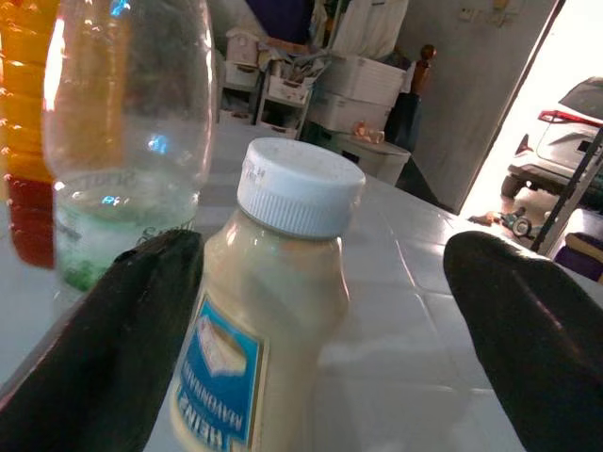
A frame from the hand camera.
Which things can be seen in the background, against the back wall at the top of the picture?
White plastic storage bins, a cluttered shelf and hanging cloths
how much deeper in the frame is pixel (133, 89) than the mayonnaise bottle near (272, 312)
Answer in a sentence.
Measured from the camera, pixel (133, 89) sits behind the mayonnaise bottle near (272, 312) by 2.1 cm.
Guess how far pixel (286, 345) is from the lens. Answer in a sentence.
Pixel (286, 345) has a depth from the camera of 12.4 cm.
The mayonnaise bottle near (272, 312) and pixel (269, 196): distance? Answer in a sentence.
The mayonnaise bottle near (272, 312) and pixel (269, 196) are 3.7 cm apart.
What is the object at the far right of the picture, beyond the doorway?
A parked vehicle, partly in view
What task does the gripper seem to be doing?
It seems to be about to grasp a bottle standing between its fingers.
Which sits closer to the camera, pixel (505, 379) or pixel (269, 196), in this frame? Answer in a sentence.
Looking at pixel (505, 379) and pixel (269, 196), what sits nearer the lens is pixel (505, 379).
